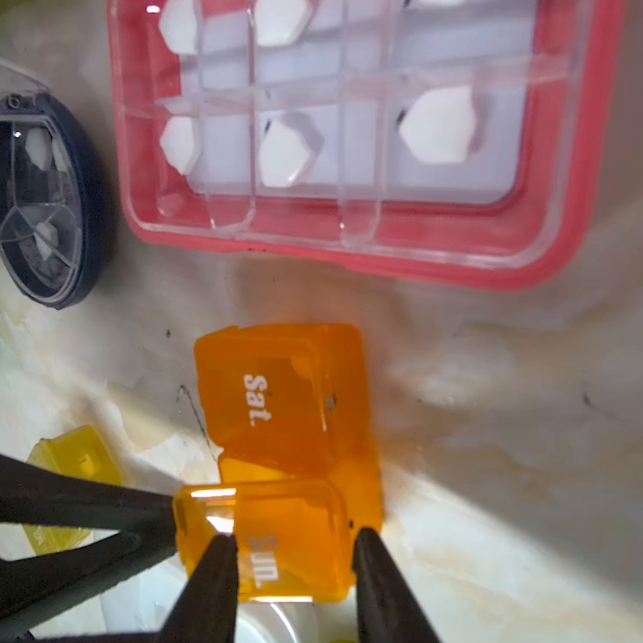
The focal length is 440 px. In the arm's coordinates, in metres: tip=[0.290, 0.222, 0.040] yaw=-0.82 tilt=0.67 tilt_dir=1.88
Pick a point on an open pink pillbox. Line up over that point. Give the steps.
Open pink pillbox: pixel (367, 99)
Going straight down, the gripper lands at: (307, 554)
Gap right in the picture ≈ 0.001 m
Gap up in the picture ≈ 0.092 m
Picture right, in the arm's axes = (cos(yaw), sin(yaw)) = (cos(-0.82), sin(-0.82)) = (0.682, -0.731)
Picture up, in the arm's axes = (-sin(yaw), cos(yaw)) = (0.731, 0.682)
Move = gap right * picture right + gap up * picture up = 0.001 * (0.682, -0.731) + 0.092 * (0.731, 0.682) = (0.068, 0.062) m
New position = tip + move = (0.290, 0.222) + (0.068, 0.062) = (0.358, 0.284) m
Length of the move = sqrt(0.068^2 + 0.062^2) = 0.092 m
Lined up already (within 0.02 m)? 0.092 >= 0.02, so no
